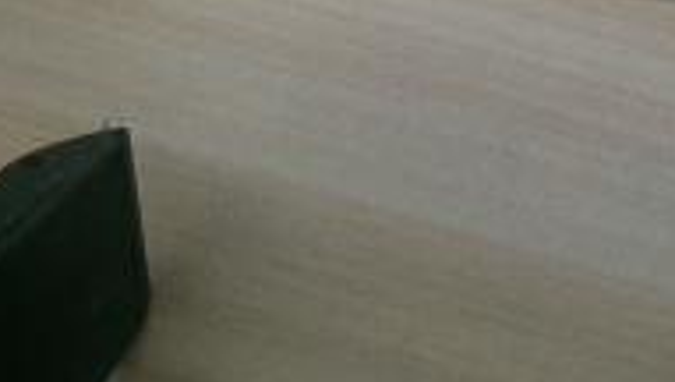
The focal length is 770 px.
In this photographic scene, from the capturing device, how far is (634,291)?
95mm

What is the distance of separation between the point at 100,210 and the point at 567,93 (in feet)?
0.209

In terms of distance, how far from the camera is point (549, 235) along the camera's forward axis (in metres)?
0.099

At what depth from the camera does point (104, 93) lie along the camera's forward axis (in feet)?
0.379

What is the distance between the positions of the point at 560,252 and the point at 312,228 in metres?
0.032

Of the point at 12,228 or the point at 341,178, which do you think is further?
the point at 341,178

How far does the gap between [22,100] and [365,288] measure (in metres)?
0.057

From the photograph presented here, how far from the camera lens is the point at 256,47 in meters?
0.115

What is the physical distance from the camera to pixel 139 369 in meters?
0.100

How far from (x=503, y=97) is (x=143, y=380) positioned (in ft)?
0.194

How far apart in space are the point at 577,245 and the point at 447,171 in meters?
0.020

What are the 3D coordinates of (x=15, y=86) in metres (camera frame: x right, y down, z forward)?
(-0.046, -0.016, 0.118)

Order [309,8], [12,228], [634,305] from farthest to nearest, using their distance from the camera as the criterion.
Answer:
[309,8] > [634,305] > [12,228]

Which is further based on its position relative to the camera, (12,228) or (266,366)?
(266,366)

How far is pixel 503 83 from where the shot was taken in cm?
10.7

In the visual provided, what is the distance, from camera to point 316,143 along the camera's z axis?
0.354ft

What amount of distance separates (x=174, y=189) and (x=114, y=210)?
0.030 metres

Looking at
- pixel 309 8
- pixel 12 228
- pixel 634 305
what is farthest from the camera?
pixel 309 8

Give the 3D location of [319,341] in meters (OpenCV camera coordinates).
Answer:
(-0.002, 0.018, 0.098)

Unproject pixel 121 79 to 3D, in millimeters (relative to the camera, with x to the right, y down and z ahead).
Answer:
(-31, -16, 116)

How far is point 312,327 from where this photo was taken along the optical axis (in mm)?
99

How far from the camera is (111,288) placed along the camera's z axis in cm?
7.8
